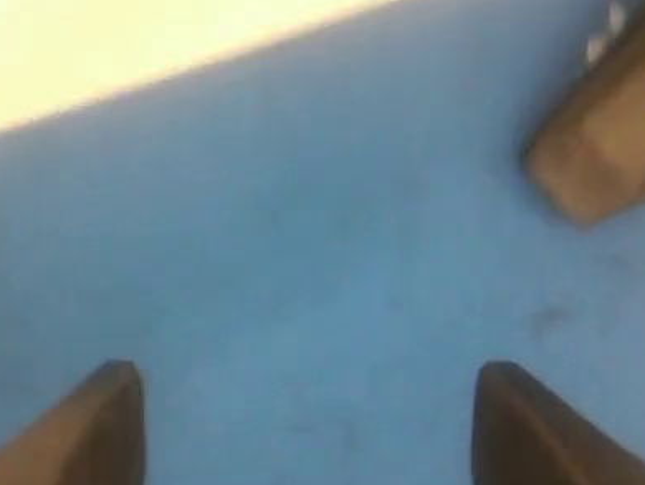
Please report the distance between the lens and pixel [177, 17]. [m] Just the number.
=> 0.264
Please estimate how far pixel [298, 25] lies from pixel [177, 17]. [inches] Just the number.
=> 1.5
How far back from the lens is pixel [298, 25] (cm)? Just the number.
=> 26.7
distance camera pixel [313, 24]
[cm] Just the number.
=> 26.7
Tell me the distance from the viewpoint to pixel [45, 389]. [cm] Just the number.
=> 21.9
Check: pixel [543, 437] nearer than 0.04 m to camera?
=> no
